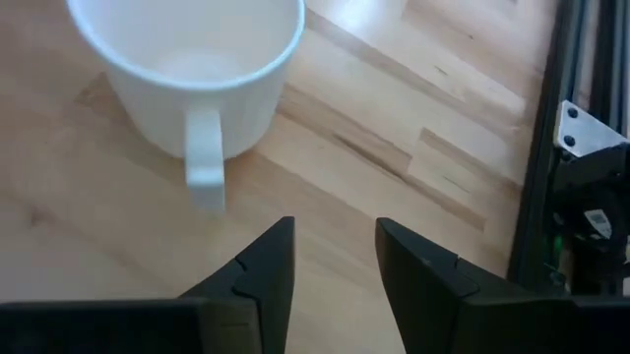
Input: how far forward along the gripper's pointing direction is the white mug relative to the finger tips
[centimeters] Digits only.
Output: 11.7
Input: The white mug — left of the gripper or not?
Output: Yes
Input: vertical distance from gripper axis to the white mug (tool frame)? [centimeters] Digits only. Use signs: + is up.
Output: 5.6
